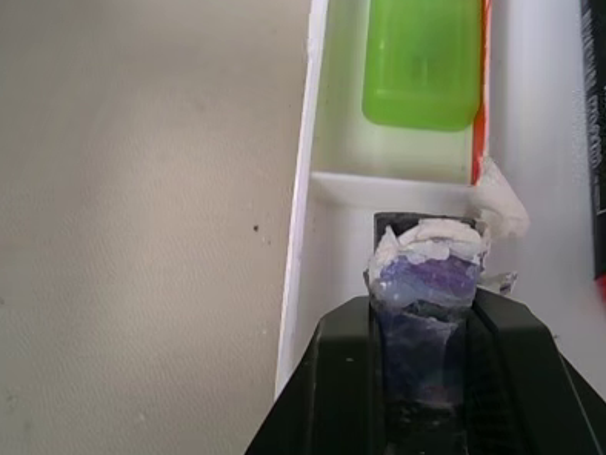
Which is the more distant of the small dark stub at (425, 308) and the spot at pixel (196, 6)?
The more distant is the spot at pixel (196, 6).
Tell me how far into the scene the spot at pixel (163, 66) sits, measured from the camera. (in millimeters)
156mm or so.
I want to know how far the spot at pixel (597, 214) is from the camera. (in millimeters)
Approximately 127mm.
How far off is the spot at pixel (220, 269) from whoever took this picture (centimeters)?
13.9cm or so.
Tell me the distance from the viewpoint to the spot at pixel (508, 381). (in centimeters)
6.7cm from the camera.
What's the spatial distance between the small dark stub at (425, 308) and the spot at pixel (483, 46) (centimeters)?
I'd say 8.4cm.
